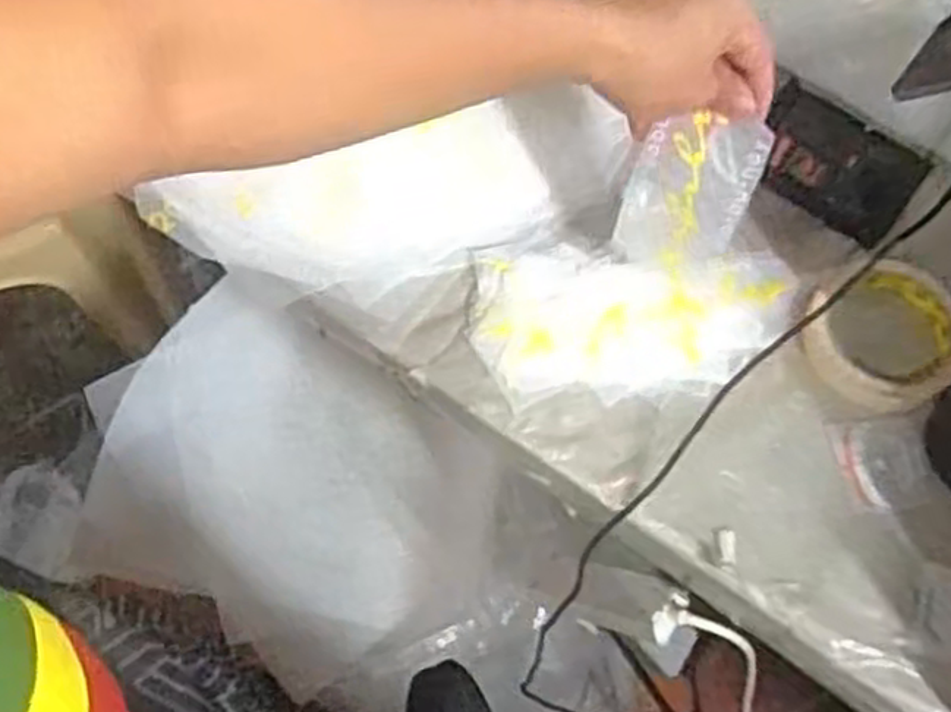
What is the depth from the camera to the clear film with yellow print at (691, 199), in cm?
57.5
